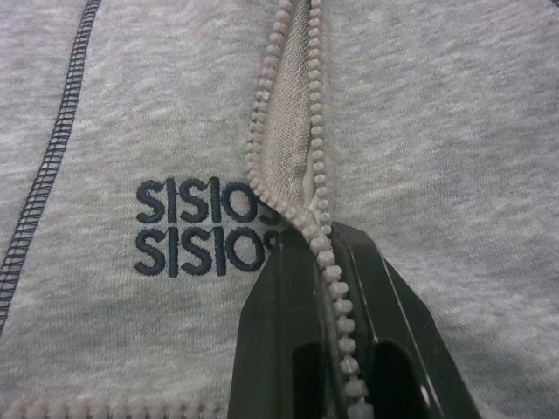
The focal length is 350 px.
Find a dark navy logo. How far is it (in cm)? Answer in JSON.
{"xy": [168, 246], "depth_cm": 9.6}
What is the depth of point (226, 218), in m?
0.099
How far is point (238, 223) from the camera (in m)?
0.099
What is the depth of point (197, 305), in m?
0.090
